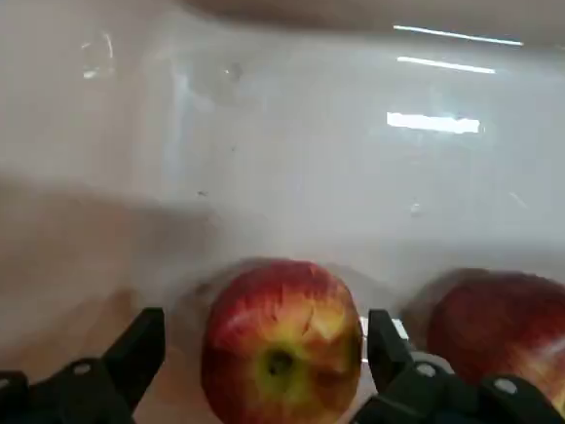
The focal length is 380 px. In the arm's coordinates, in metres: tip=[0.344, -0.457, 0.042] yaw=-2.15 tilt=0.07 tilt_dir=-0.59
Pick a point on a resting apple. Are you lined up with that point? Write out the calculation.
Resting apple: at (527, 327)
Spot straight below the gripper: (268, 318)
Gap right in the image ≈ 0.095 m
Gap up in the image ≈ 0.004 m
Image right, in the arm's axes = (cos(yaw), sin(yaw)) = (cos(-2.15), sin(-2.15)) = (-0.547, -0.837)
Image up, in the arm's axes = (-sin(yaw), cos(yaw)) = (0.837, -0.547)
Move = gap right × image right + gap up × image up = 0.095 × (-0.547, -0.837) + 0.004 × (0.837, -0.547) = (-0.049, -0.082) m
Target = tip + move = (0.344, -0.457) + (-0.049, -0.082) = (0.295, -0.539) m
Length of the move = √((-0.049)² + (-0.082)²) = 0.096 m
Lined up (within 0.02 m)? 0.096 ≥ 0.02, so no
